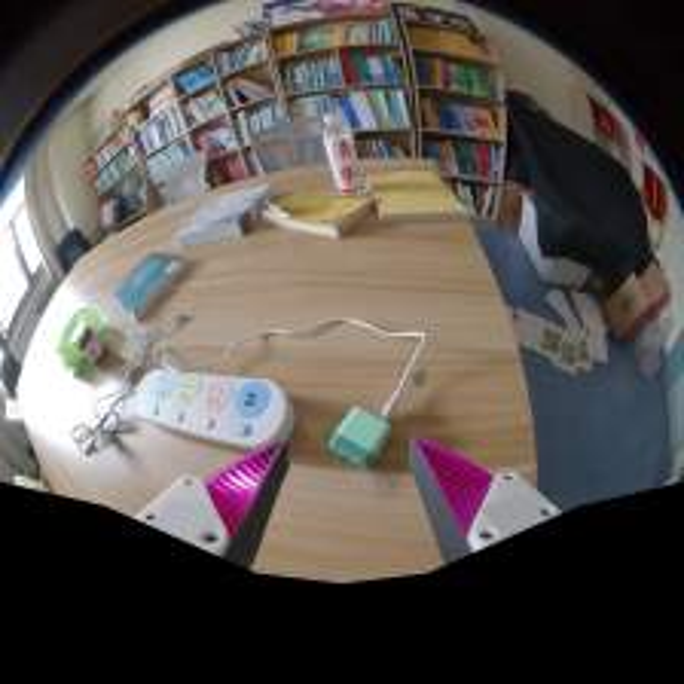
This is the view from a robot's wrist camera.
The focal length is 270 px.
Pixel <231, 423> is 3 centimetres above the table.
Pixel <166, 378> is 3 centimetres above the table.
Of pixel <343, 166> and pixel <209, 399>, pixel <209, 399> is lower.
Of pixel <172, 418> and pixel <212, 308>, pixel <212, 308> is lower.
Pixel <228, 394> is 3 centimetres above the table.
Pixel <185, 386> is 3 centimetres above the table.
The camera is 25 centimetres above the table.
